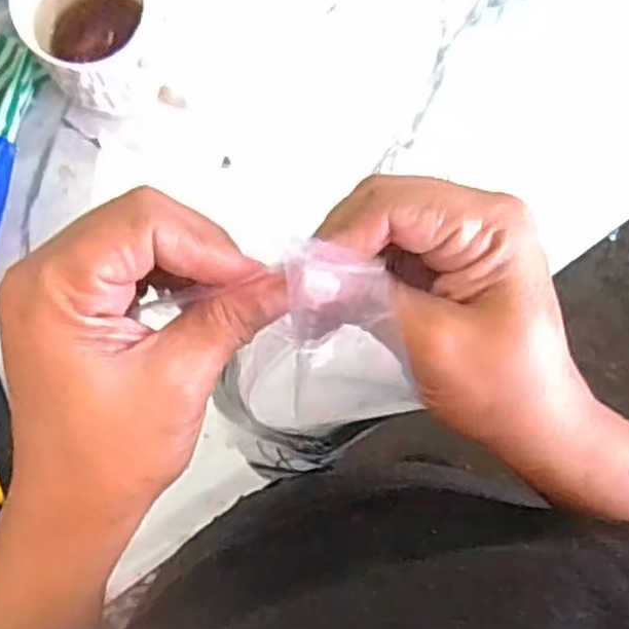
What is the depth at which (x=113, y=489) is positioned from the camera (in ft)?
0.795

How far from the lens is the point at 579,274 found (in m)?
1.324

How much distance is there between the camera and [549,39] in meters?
0.602

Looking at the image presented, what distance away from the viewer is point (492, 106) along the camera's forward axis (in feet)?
1.944

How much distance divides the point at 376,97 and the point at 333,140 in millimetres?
46

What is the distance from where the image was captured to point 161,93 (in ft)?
1.920

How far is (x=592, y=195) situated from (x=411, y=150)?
0.137 m

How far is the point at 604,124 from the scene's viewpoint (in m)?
0.583

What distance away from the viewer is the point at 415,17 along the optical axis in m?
0.622

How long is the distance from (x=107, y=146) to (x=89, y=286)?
0.411 meters

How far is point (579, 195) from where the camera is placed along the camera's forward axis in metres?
0.575

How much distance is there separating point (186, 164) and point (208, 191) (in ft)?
0.079

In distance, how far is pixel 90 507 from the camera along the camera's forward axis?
0.245 metres

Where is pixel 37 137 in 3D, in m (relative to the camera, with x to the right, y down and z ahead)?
(-0.197, -0.121, 0.602)

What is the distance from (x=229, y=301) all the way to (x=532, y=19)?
0.454m

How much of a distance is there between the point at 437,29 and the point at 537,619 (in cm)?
50.8

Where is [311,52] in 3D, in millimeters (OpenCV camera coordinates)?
(2, -189, 618)

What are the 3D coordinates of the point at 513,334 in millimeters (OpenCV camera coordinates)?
(64, 8, 243)
